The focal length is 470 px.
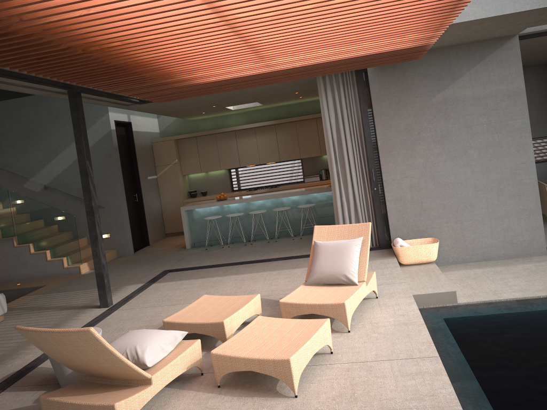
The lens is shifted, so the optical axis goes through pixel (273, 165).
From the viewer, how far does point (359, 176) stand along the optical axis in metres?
7.69

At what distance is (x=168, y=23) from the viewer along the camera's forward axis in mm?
3486

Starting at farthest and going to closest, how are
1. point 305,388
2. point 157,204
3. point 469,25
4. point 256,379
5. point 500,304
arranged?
point 157,204
point 469,25
point 500,304
point 256,379
point 305,388

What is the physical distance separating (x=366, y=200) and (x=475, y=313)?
2894 mm

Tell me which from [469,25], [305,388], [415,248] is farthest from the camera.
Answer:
[415,248]

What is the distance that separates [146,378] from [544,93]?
11346 millimetres

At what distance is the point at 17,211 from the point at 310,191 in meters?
5.74

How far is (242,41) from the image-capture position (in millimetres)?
4309

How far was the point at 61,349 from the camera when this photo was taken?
3.19 metres

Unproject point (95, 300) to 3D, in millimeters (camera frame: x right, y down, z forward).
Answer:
(-2564, 1950, 6795)

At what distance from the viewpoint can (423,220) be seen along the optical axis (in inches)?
283

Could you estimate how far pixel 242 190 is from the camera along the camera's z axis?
12.5 m

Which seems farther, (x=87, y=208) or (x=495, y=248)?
(x=495, y=248)

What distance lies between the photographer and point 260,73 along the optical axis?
236 inches

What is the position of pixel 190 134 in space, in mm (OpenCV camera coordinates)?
(-2122, -796, 12062)

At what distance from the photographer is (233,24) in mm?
3663

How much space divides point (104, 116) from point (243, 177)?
4.02m

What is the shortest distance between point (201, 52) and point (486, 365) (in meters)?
3.76

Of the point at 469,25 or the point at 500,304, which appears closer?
the point at 500,304

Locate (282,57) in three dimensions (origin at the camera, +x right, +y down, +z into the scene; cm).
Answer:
(10, -120, 526)

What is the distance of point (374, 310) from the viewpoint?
4.84 m

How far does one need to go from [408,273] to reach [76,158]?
7.45 meters

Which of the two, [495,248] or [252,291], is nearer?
[252,291]
